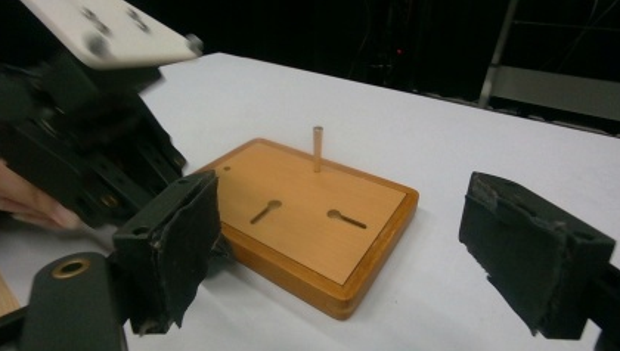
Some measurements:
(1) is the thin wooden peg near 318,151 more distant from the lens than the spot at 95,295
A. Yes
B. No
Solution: A
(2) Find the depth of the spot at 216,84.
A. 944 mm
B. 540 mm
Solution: B
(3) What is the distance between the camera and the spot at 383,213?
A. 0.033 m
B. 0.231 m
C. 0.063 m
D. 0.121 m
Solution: B
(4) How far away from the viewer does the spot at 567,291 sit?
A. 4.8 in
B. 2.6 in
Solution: B
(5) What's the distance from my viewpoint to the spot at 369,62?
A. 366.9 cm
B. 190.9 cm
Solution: B
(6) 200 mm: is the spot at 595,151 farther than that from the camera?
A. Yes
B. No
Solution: A
